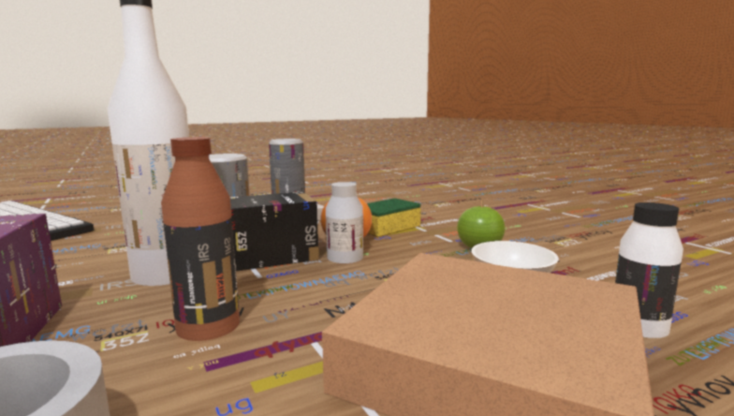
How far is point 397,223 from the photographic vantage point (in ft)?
2.169

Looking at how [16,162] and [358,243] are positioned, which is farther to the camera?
[16,162]

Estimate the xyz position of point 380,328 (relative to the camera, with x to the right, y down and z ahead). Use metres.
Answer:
(0.009, 0.078, 0.289)

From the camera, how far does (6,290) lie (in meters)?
0.328

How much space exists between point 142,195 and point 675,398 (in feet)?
1.562

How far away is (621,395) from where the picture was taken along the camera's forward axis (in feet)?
0.732

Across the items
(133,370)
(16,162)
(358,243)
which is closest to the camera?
(133,370)

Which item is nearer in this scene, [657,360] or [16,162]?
[657,360]

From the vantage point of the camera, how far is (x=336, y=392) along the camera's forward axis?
0.291 m

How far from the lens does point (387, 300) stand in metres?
0.330

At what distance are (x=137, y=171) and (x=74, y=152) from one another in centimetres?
173.8

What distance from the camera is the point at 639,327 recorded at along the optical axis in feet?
0.953

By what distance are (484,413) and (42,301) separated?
37.6 centimetres

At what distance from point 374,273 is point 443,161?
1.005 meters

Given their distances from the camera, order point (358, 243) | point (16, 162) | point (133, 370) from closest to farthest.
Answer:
point (133, 370)
point (358, 243)
point (16, 162)

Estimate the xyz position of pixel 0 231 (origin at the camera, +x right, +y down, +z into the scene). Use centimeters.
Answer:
(-28.6, 1.9, 34.1)

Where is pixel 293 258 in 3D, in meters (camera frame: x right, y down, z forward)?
(-0.088, 0.060, 0.535)

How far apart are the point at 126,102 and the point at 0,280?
7.65 inches

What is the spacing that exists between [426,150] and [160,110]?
1.438m

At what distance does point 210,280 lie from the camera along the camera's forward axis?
1.161 ft

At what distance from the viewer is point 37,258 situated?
1.250ft

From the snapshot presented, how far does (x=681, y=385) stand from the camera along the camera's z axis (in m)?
0.306
